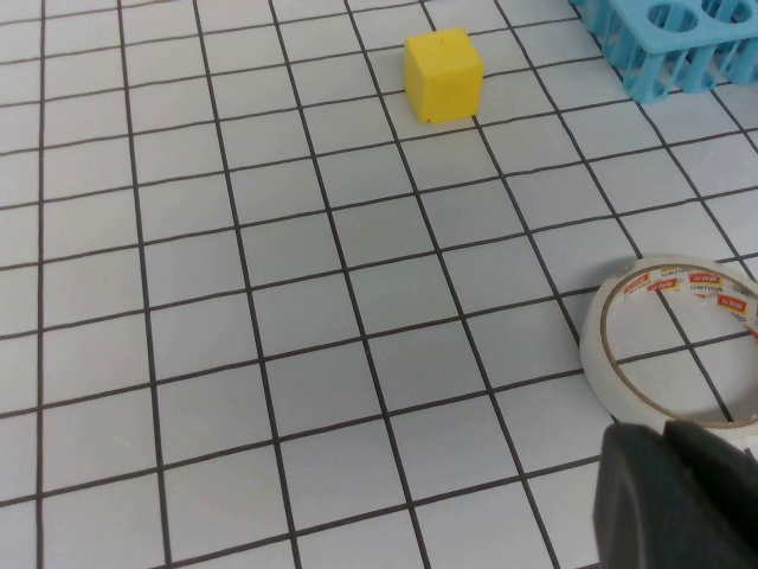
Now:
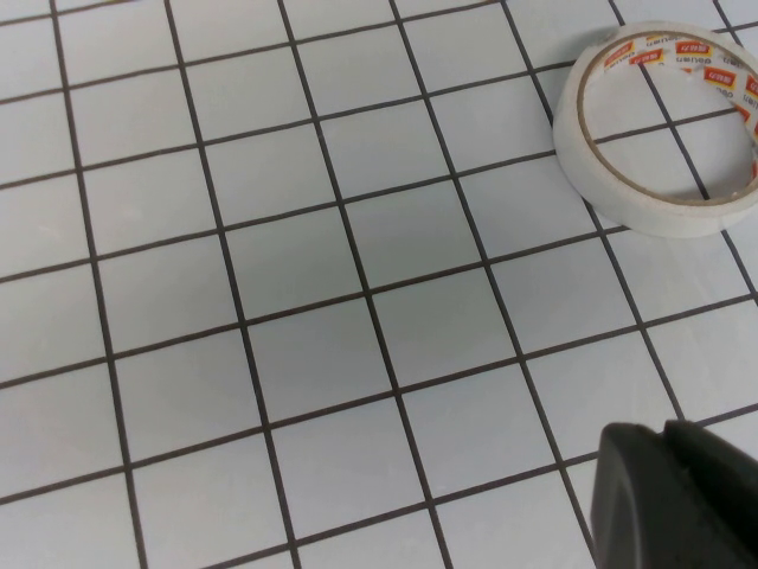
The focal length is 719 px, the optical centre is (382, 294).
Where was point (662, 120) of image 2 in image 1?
[681, 342]
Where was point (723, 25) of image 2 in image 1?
[731, 255]
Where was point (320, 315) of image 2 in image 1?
[365, 527]
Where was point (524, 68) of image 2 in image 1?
[550, 292]
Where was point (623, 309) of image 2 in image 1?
hidden
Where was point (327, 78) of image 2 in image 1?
[375, 302]
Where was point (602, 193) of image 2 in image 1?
[628, 413]
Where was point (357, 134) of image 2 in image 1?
[400, 352]
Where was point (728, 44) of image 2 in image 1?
[738, 276]
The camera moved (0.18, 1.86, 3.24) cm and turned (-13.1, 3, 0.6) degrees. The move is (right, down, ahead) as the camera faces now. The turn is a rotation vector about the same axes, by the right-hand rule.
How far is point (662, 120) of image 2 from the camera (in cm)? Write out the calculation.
In image 1: (681, 342)
Lens distortion: small
Corrected for the turn = (681, 342) rotated by (13.1, -3, -0.6) degrees = (640, 174)
Disparity in y = 174 - 120 = 54 px
Pixels from centre = 174 - 294 = -120 px
Depth = (focal length * move down - pixels from centre * move ahead) / disparity = (719 * 1.86 - (-120) * 3.24) / 54 = (1337.34 - (-388.8)) / 54 = 1726.14 / 54 = 32.0 cm
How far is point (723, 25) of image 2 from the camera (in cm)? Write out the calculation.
In image 1: (731, 255)
Lens distortion: small
Corrected for the turn = (731, 255) rotated by (13.1, -3, -0.6) degrees = (697, 84)
Disparity in y = 84 - 25 = 59 px
Pixels from centre = 84 - 294 = -210 px
Depth = (focal length * move down - pixels from centre * move ahead) / disparity = (719 * 1.86 - (-210) * 3.24) / 59 = (1337.34 - (-680.4)) / 59 = 2017.74 / 59 = 34.2 cm
